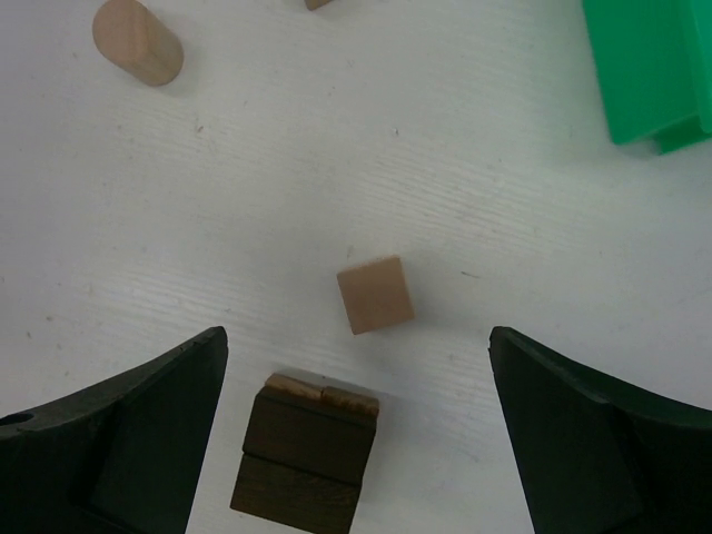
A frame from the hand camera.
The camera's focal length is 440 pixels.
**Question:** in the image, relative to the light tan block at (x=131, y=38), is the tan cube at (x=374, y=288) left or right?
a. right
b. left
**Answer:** a

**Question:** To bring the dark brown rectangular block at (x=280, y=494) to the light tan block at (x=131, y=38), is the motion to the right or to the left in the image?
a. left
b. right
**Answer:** a

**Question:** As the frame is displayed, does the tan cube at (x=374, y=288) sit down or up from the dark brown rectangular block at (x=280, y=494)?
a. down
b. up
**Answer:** b

